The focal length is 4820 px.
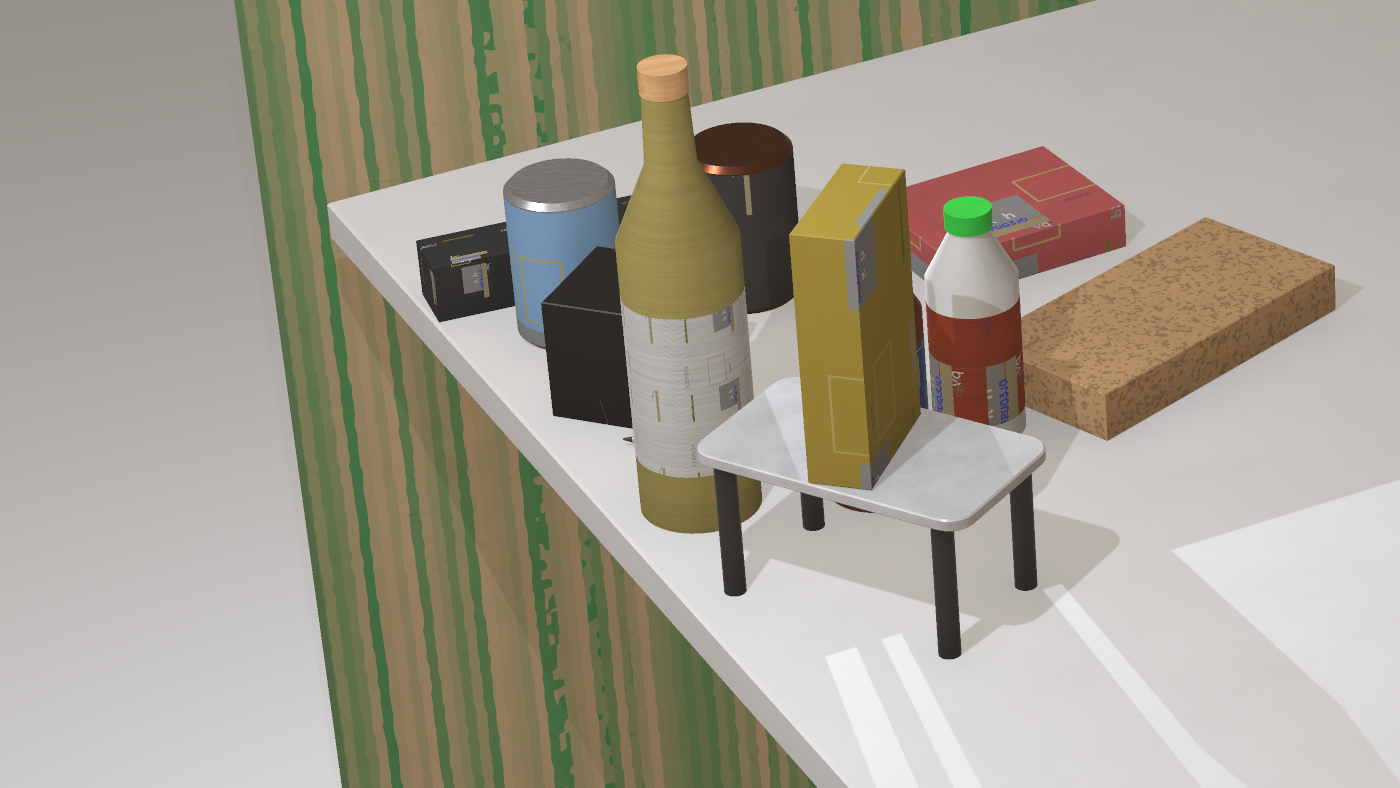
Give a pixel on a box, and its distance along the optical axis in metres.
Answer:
(1167, 325), 3.081 metres

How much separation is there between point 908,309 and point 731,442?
0.135 meters

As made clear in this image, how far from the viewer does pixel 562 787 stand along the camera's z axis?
3.848 m

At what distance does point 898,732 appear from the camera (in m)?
2.754

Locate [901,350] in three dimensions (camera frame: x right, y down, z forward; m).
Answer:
(0.118, -0.026, 2.824)

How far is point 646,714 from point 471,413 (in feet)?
1.094

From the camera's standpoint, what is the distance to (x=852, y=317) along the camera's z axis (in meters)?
2.746

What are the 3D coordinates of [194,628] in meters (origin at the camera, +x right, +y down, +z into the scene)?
(-0.488, 0.226, 4.645)

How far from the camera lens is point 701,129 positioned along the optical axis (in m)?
3.463

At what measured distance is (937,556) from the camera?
2.784 m

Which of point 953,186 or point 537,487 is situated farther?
point 537,487

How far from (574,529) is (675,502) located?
795 millimetres

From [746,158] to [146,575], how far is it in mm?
1707

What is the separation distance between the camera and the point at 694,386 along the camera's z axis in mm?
2916

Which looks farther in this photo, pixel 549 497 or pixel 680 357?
pixel 549 497

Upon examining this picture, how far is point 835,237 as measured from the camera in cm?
272.5

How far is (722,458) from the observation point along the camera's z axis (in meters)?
2.847
